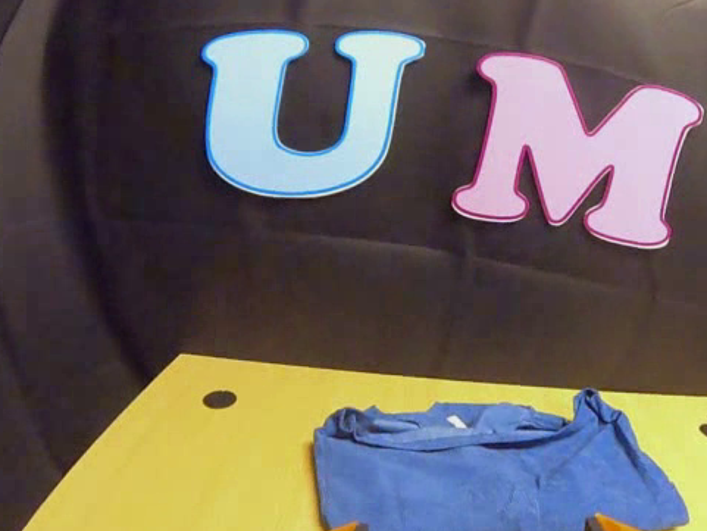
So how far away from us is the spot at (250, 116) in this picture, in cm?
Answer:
About 68 centimetres.
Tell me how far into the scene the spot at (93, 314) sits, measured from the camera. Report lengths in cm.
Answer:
About 89 centimetres.
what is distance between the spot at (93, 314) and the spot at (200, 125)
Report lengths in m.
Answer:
About 0.49 metres.
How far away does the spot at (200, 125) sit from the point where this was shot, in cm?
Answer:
About 70 centimetres.
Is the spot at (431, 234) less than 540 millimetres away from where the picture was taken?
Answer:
No.
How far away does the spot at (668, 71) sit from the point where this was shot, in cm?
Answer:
About 55 centimetres.
